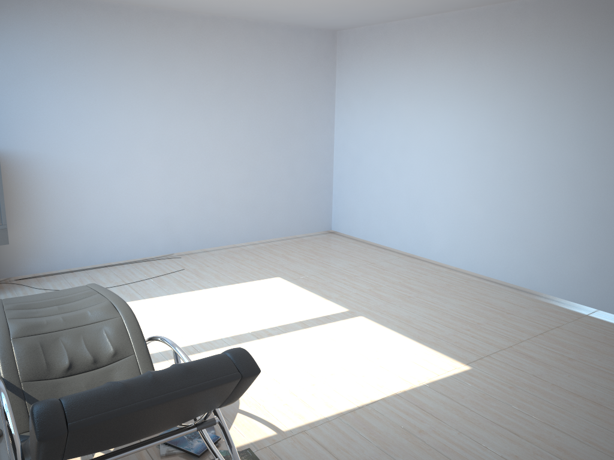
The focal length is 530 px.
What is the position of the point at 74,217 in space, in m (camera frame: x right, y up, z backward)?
(-2.59, 0.14, -5.93)

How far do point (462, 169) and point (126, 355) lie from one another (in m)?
4.45

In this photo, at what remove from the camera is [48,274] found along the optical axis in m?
5.88

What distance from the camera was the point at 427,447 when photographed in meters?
2.97

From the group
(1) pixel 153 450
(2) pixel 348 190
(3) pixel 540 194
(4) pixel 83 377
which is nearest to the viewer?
(4) pixel 83 377

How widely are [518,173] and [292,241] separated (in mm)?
3257

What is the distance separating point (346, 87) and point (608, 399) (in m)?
5.28

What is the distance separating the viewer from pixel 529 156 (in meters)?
5.39

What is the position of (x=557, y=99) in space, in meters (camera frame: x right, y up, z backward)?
(2.40, 1.26, -5.10)

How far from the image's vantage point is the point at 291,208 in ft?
25.1

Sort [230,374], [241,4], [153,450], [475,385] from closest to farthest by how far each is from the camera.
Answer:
1. [230,374]
2. [153,450]
3. [475,385]
4. [241,4]

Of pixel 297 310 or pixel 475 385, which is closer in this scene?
pixel 475 385

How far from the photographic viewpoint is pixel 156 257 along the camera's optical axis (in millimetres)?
6584

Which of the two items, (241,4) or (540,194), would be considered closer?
(540,194)

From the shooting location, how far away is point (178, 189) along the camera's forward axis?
6.59 meters

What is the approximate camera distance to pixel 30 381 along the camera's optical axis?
8.48 feet

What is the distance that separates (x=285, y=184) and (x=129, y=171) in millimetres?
2194

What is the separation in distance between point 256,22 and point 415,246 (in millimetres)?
3510

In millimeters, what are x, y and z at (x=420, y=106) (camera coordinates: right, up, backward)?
(1382, 1506, -6470)

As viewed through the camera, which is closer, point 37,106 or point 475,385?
point 475,385

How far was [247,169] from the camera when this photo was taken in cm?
710

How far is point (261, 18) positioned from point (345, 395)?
490cm

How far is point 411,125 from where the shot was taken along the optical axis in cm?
662
